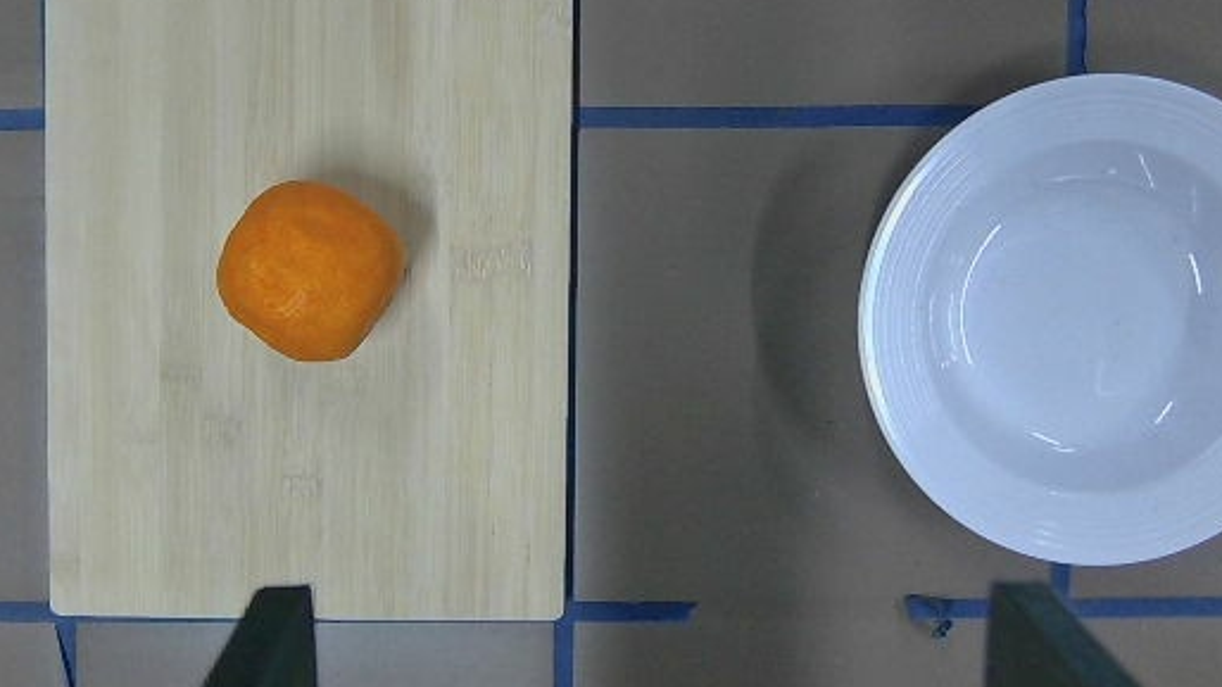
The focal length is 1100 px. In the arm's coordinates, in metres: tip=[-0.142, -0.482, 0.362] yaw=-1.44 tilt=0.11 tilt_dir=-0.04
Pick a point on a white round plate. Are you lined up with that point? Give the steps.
White round plate: at (1085, 288)
Going straight down, the gripper lands at: (575, 330)
Offset right in the image: about 0.244 m
Offset up in the image: about 0.015 m
Image right, in the arm's axes = (cos(yaw), sin(yaw)) = (cos(-1.44), sin(-1.44)) = (0.130, -0.991)
Image up, in the arm's axes = (-sin(yaw), cos(yaw)) = (0.991, 0.130)
Move = offset right * image right + offset up * image up = 0.244 * (0.130, -0.991) + 0.015 * (0.991, 0.130) = (0.047, -0.240) m
New position = tip + move = (-0.142, -0.482) + (0.047, -0.240) = (-0.095, -0.722) m
Length of the move = sqrt(0.047^2 + (-0.240)^2) = 0.245 m
Lined up (within 0.02 m)? 0.245 >= 0.02, so no
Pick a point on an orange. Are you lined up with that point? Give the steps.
Orange: at (315, 265)
Going straight down, the gripper lands at: (575, 330)
Offset right in the image: about -0.106 m
Offset up in the image: about 0.038 m
Image right, in the arm's axes = (cos(yaw), sin(yaw)) = (cos(-1.44), sin(-1.44)) = (0.130, -0.991)
Image up, in the arm's axes = (-sin(yaw), cos(yaw)) = (0.991, 0.130)
Move = offset right * image right + offset up * image up = -0.106 * (0.130, -0.991) + 0.038 * (0.991, 0.130) = (0.024, 0.110) m
New position = tip + move = (-0.142, -0.482) + (0.024, 0.110) = (-0.118, -0.372) m
Length of the move = sqrt(0.024^2 + 0.110^2) = 0.113 m
Lined up (within 0.02 m)? 0.113 >= 0.02, so no
